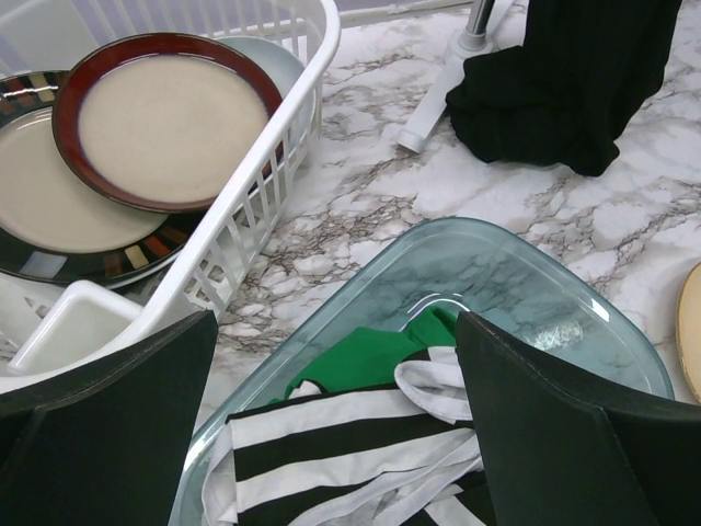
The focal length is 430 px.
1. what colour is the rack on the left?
the rack is white.
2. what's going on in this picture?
a gripper is over a clear bin with some fabric in it, on a marbled surface next to a white rack holding dishes.
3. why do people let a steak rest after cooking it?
resting helps the meat hold on to its juices when it's cut.
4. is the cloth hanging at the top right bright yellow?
no, it's black
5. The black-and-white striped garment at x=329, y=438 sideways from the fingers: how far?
Approximately 1.0cm to the left.
